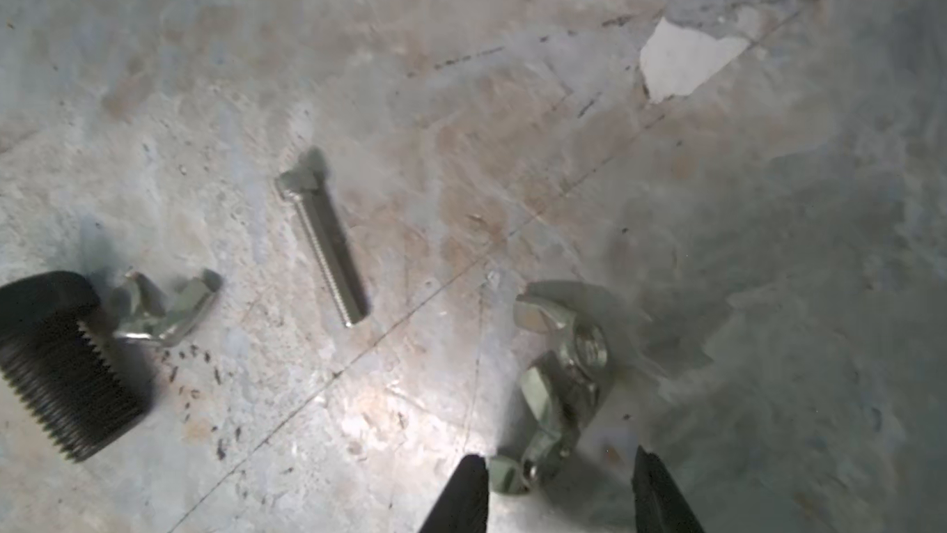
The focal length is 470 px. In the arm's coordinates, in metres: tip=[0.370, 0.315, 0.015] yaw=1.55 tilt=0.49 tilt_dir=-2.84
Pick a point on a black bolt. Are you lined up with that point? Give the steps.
Black bolt: at (19, 330)
Going straight down, the gripper lands at: (554, 459)
Error right in the picture ≈ -0.122 m
Error up in the picture ≈ 0.024 m
Picture right, in the arm's axes = (cos(yaw), sin(yaw)) = (cos(1.55), sin(1.55)) = (0.021, 1.000)
Picture up, in the arm's axes = (-sin(yaw), cos(yaw)) = (-1.000, 0.021)
Move = error right × picture right + error up × picture up = -0.122 × (0.021, 1.000) + 0.024 × (-1.000, 0.021) = (-0.027, -0.121) m
Target = tip + move = (0.370, 0.315) + (-0.027, -0.121) = (0.343, 0.194) m
Length of the move = √((-0.027)² + (-0.121)²) = 0.124 m
Lined up (within 0.02 m)? 0.124 ≥ 0.02, so no
